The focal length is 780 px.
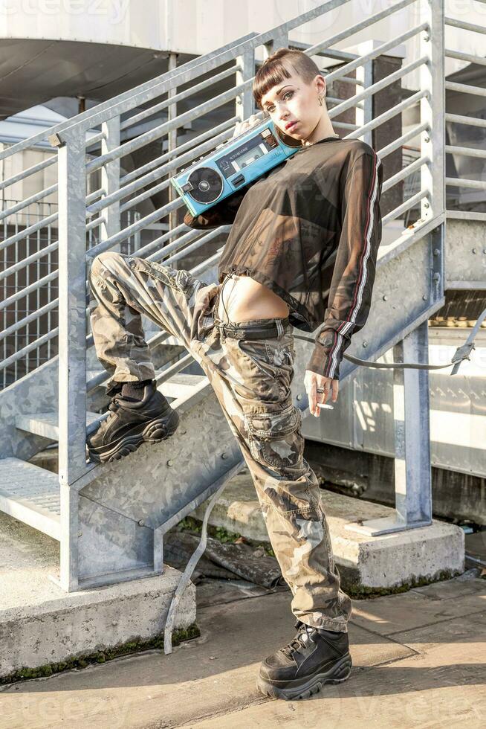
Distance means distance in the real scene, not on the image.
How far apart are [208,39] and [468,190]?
16.0 ft

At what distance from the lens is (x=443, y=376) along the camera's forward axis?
496 cm

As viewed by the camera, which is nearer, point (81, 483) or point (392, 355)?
point (81, 483)

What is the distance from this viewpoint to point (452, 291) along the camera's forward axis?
4.59 meters

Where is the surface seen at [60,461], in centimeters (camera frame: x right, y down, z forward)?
(-72, 38, 305)

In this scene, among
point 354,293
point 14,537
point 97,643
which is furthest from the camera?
point 14,537

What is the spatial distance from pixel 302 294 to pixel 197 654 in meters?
1.47

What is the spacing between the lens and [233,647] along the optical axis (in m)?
3.10

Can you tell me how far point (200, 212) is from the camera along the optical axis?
2.83 m

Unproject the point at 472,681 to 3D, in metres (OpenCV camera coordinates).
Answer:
(0.82, 1.13, 2.76)

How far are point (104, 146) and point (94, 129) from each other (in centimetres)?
278

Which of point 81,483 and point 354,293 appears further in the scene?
point 81,483

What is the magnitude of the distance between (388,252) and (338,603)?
5.42ft

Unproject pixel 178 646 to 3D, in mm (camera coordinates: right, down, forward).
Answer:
(-258, 1128, 3107)

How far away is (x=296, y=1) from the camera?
595 cm

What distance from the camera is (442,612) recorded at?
3486mm

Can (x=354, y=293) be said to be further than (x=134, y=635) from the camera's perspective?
No

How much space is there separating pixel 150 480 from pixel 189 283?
853 mm

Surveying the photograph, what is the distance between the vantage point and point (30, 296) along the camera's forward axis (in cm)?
790

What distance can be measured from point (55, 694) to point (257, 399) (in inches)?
48.9

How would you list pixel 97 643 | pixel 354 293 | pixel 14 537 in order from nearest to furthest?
1. pixel 354 293
2. pixel 97 643
3. pixel 14 537

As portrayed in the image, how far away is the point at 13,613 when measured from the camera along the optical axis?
9.14 ft

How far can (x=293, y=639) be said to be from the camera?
2926mm
